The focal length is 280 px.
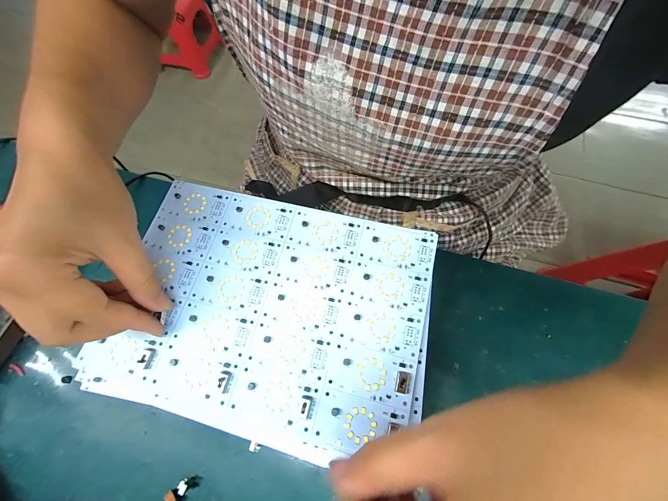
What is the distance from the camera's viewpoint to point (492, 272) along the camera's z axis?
28.3cm

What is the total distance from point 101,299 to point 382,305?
183 millimetres

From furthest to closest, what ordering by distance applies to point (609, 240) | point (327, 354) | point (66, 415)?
point (609, 240) > point (66, 415) > point (327, 354)

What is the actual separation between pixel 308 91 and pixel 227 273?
0.146 m

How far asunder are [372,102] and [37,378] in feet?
1.221

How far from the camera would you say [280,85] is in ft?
0.583

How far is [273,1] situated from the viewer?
0.141 metres

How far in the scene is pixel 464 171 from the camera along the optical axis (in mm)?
194

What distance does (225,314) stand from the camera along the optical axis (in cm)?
21.6

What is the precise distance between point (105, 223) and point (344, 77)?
0.536 ft

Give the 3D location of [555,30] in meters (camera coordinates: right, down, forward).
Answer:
(0.097, -0.096, 0.123)

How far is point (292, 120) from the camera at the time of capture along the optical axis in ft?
0.669

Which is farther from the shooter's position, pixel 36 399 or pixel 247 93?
pixel 247 93

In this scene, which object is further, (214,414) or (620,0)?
(214,414)

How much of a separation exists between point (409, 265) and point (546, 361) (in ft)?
0.522

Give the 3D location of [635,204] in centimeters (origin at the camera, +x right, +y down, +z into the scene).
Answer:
(129.3, -19.8, 121.1)

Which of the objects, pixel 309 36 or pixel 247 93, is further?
pixel 247 93

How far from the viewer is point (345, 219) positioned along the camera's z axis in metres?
0.238

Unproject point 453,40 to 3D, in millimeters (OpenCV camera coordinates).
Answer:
(57, -100, 134)

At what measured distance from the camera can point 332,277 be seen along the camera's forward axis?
222mm

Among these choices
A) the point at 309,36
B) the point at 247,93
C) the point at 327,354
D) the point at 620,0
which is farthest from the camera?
the point at 247,93

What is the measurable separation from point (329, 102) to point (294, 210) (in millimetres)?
98

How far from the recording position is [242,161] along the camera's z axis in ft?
4.789
